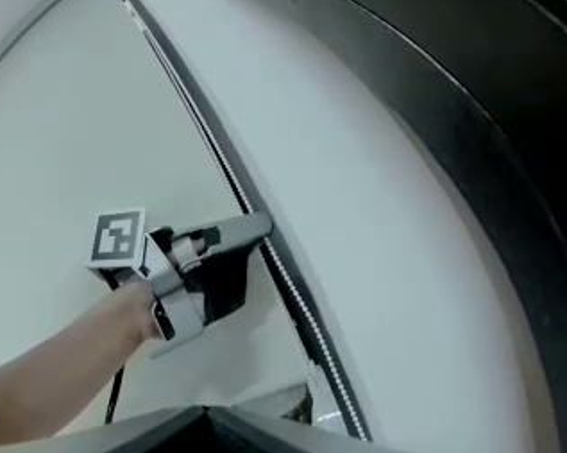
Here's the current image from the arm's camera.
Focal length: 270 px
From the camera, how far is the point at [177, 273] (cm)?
24.0
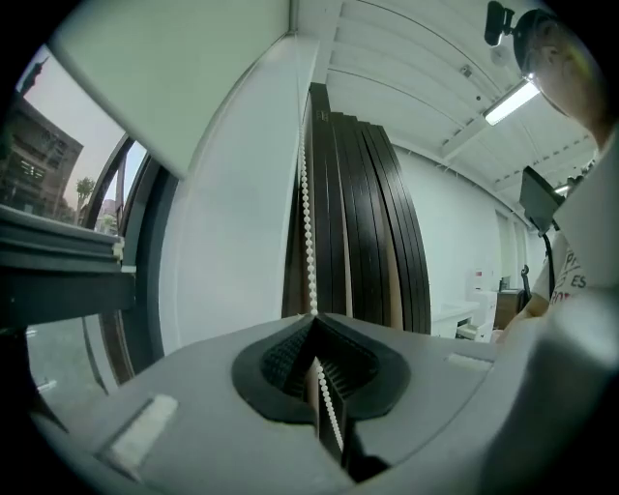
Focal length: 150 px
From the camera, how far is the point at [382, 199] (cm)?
46.5
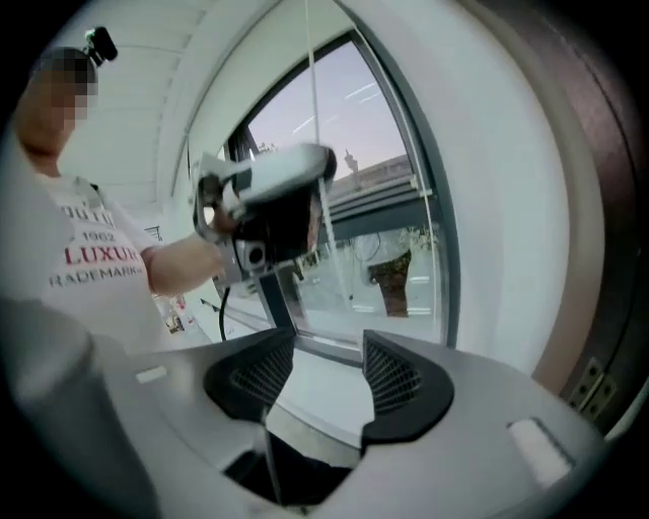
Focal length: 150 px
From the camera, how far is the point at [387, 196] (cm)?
40.4
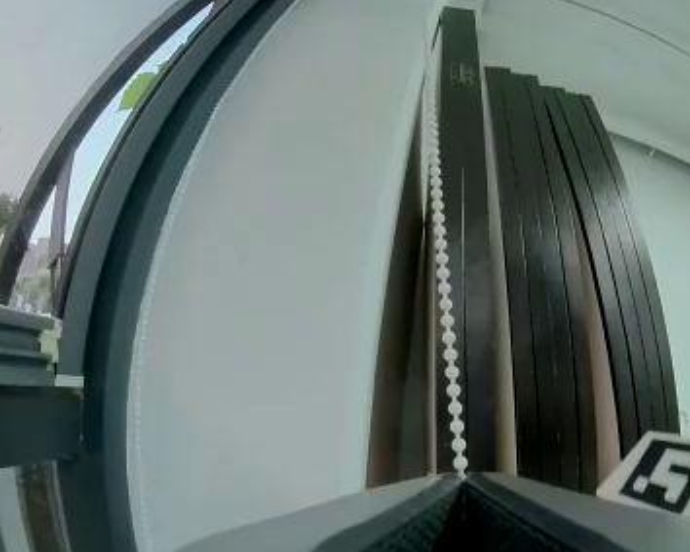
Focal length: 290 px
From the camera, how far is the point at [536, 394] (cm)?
32.1
